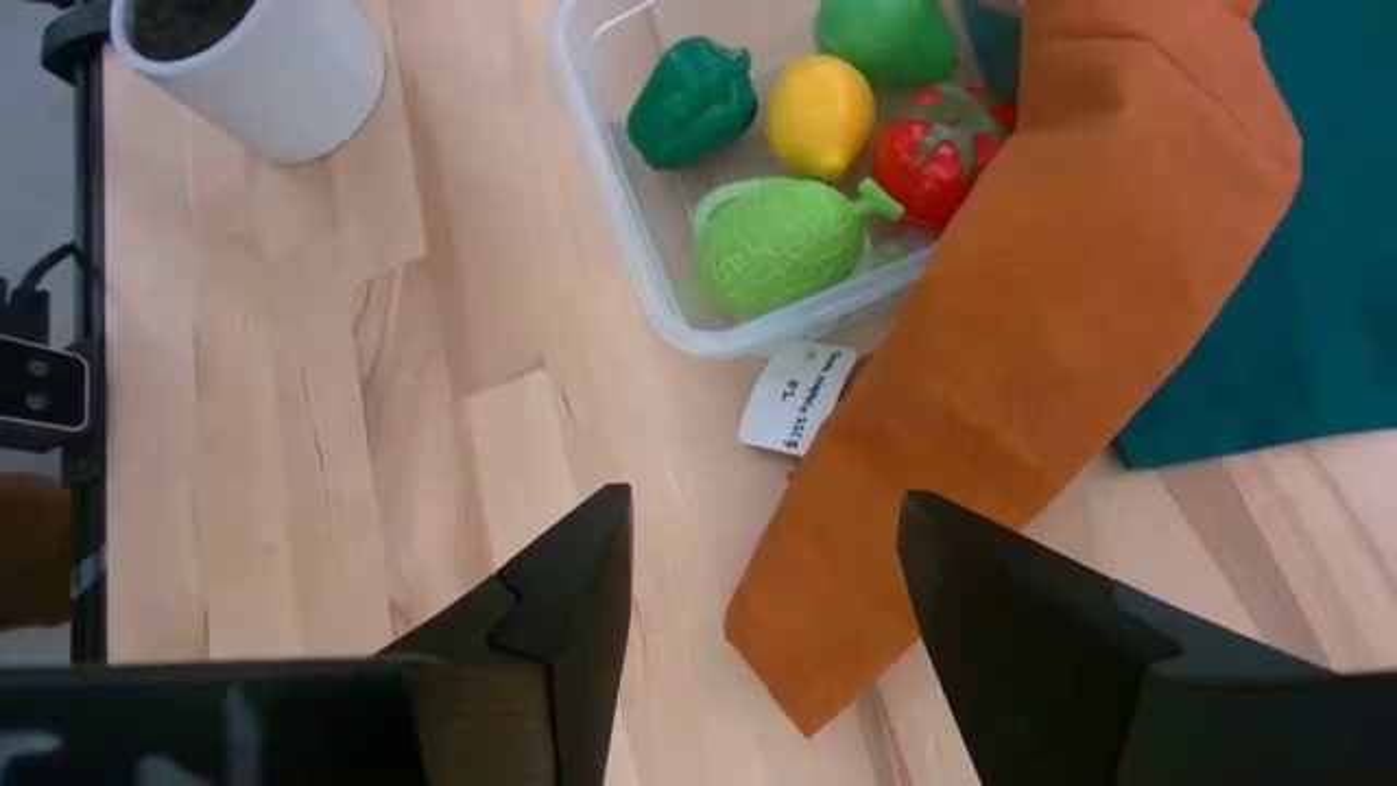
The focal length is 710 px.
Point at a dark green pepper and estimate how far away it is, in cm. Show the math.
Location: (695, 105)
Endpoints: (655, 168), (732, 51)
Size in the image = sqrt((732 - 655)^2 + (168 - 51)^2) = 140 px
Physical size ≈ 5.5 cm
Distance = focal length * physical size / size in the image = 710 * 5.5 / 140 = 27.9 cm
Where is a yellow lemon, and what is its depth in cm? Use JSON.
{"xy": [821, 94], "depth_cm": 26.7}
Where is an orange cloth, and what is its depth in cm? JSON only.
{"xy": [1123, 210], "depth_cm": 19.5}
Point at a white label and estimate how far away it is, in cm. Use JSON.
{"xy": [808, 370], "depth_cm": 27.8}
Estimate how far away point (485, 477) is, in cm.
30.8
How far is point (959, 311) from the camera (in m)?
0.205
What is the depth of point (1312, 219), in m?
0.253
